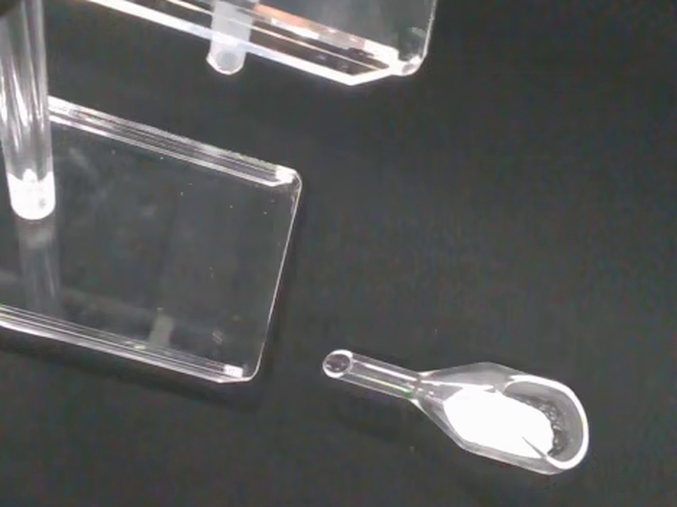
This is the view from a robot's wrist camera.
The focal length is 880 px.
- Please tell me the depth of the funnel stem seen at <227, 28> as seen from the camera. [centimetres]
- 17.8 centimetres.
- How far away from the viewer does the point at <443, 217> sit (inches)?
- 15.3 inches.
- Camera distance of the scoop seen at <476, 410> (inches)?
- 13.6 inches.
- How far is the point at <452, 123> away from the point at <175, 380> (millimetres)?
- 178 millimetres.
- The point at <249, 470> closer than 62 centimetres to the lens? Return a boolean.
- True
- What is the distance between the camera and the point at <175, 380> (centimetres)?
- 32.7 centimetres.
